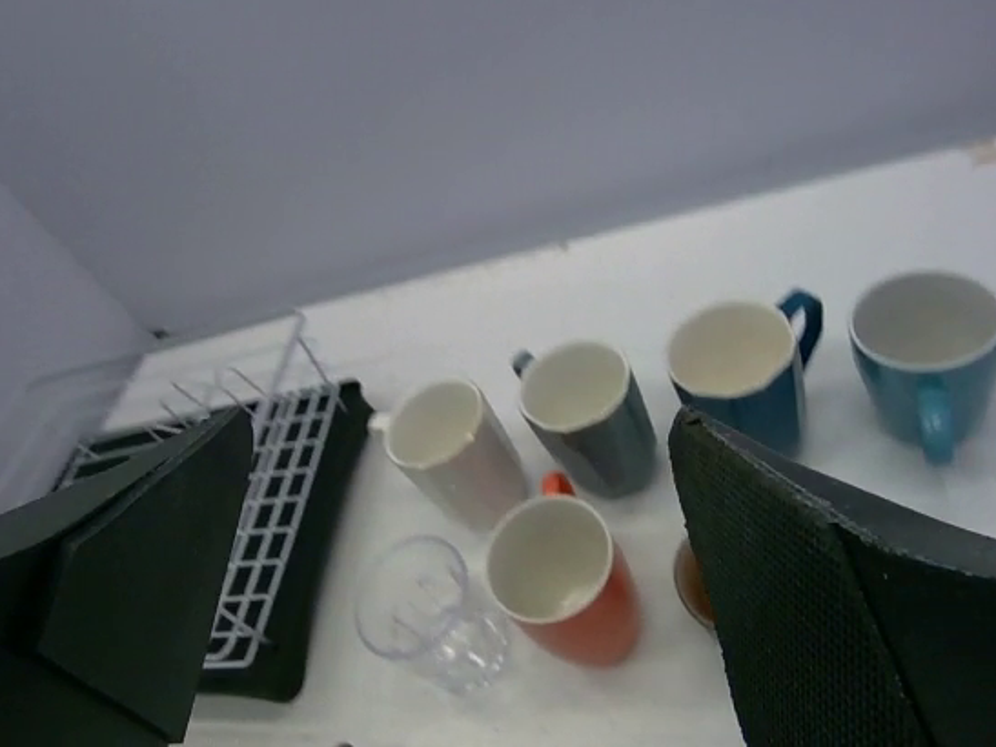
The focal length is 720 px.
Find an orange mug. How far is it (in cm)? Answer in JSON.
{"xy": [559, 573], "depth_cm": 47.0}
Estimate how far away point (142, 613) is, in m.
0.099
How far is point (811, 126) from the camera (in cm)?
70.5
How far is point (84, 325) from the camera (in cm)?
100.5
